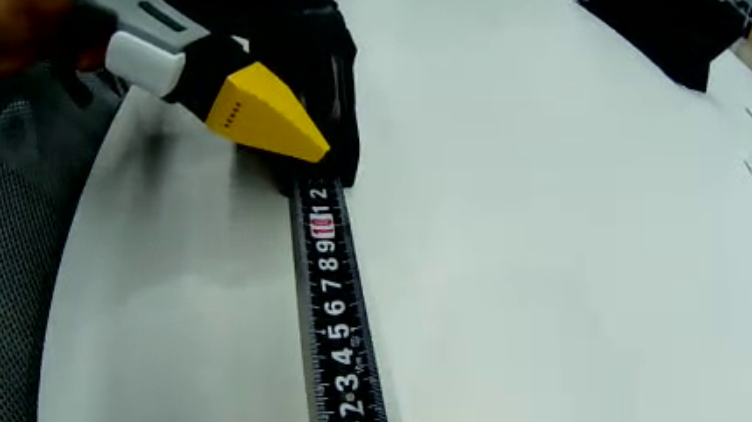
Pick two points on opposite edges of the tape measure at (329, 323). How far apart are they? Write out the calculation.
Physical size: about 2.4 cm
Edge pixels: (302, 329), (366, 317)
Apparent size = sqrt((366 - 302)^2 + (329 - 317)^2) = 65 px
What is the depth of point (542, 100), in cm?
22.3
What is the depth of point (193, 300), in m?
0.158
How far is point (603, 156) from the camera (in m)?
0.194
